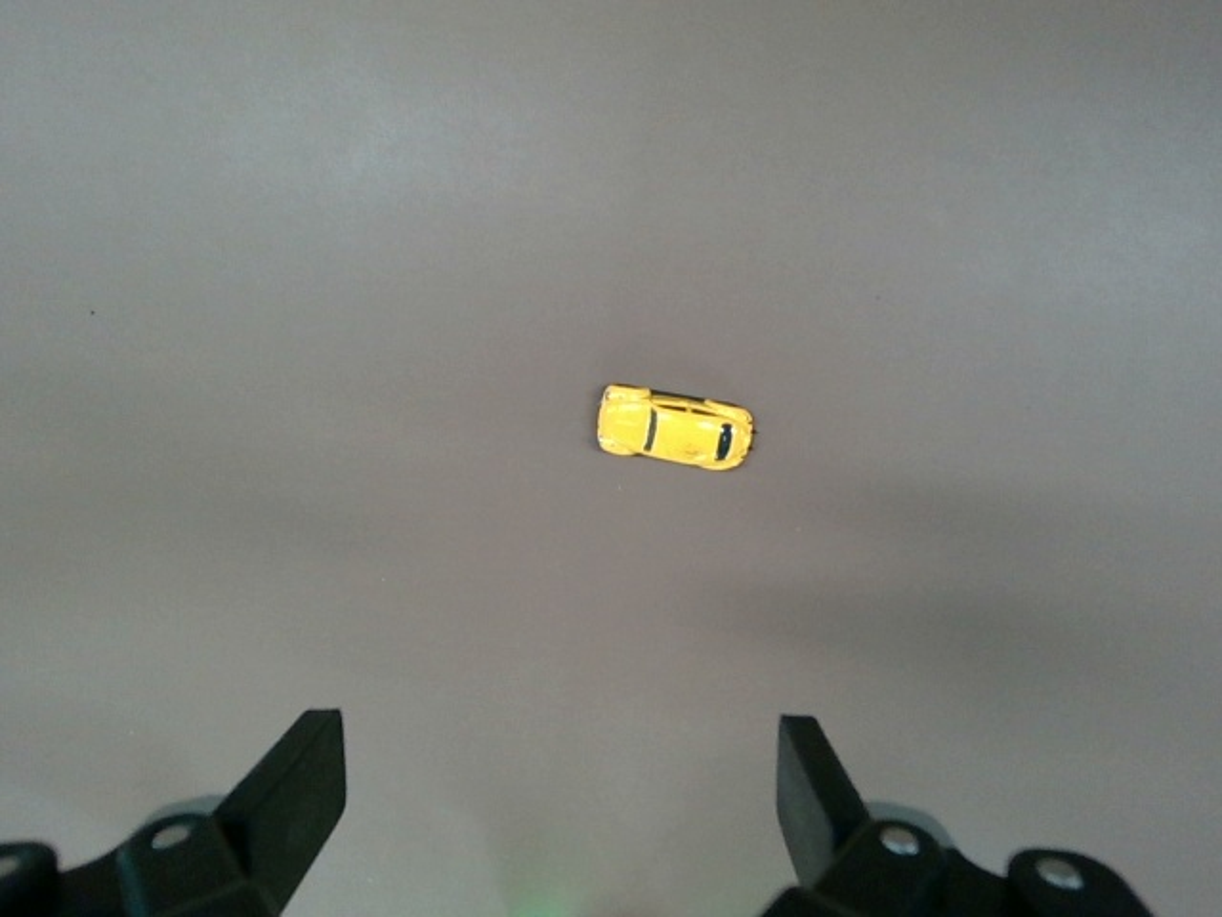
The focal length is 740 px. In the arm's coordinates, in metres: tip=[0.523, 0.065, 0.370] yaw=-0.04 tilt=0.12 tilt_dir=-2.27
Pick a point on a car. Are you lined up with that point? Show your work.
Car: pixel (673, 430)
Spot straight below the gripper: (633, 440)
Gap right in the image ≈ 0.027 m
Gap up in the image ≈ 0.008 m
Image right, in the arm's axes = (cos(yaw), sin(yaw)) = (cos(-0.04), sin(-0.04)) = (0.999, -0.040)
Image up, in the arm's axes = (-sin(yaw), cos(yaw)) = (0.040, 0.999)
Move = gap right · image right + gap up · image up = 0.027 · (0.999, -0.040) + 0.008 · (0.040, 0.999) = (0.027, 0.007) m
Goal = tip + move = (0.523, 0.065) + (0.027, 0.007) = (0.550, 0.072) m
Length of the move = √(0.027² + 0.007²) = 0.028 m
Lined up (within 0.02 m)? 0.028 ≥ 0.02, so no
